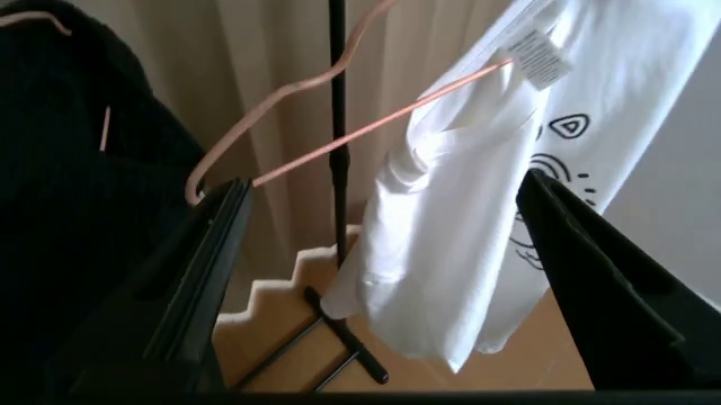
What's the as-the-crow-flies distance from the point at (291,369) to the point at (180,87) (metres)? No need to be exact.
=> roughly 0.87 m
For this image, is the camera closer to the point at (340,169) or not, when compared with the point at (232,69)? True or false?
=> true
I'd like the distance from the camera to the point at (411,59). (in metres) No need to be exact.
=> roughly 0.90 m
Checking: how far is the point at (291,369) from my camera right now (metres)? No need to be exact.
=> roughly 1.13 m
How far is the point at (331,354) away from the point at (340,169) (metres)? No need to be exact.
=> roughly 0.78 m
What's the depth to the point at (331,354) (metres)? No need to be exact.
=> roughly 1.16 m
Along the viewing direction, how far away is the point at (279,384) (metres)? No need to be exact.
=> roughly 1.10 m
